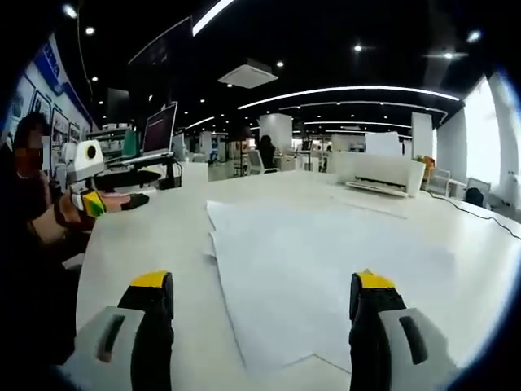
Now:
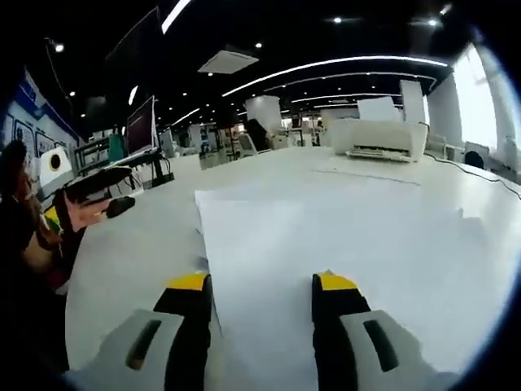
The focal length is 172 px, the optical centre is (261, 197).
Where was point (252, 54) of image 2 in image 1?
[272, 71]
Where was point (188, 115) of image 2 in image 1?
[202, 121]
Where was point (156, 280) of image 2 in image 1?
[176, 267]
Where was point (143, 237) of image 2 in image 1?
[161, 233]
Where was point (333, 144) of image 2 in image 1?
[336, 172]
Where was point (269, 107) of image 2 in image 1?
[281, 125]
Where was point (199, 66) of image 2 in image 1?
[220, 76]
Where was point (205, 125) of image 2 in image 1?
[217, 134]
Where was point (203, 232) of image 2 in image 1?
[215, 236]
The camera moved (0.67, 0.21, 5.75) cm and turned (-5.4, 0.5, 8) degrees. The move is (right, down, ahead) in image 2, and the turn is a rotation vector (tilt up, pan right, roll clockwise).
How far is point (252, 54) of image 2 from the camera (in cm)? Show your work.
Same point in image 1: (272, 71)
Lens distortion: too large to triangulate
Estimated depth ~ 252.1 cm
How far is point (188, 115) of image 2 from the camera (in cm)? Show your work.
Same point in image 1: (202, 121)
Lens distortion: too large to triangulate
Estimated depth ~ 463.6 cm
